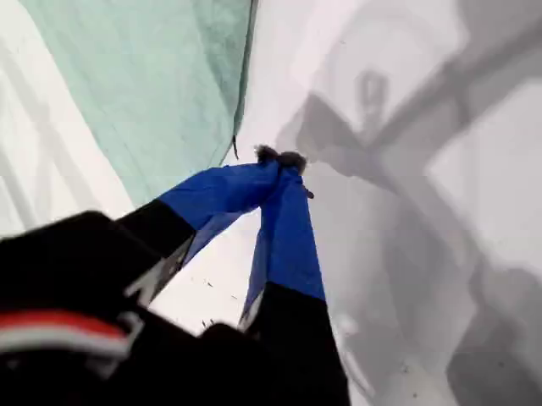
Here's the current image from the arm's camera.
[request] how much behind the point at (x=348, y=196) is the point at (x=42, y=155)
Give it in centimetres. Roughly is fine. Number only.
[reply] 25
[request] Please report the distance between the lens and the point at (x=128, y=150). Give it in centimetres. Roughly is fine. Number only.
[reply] 29
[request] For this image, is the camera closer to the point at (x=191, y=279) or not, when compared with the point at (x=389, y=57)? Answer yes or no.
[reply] no
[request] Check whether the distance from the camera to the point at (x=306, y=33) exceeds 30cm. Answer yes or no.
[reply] no
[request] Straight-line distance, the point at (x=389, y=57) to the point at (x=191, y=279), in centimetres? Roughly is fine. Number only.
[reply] 19
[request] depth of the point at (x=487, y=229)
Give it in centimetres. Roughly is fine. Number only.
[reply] 14
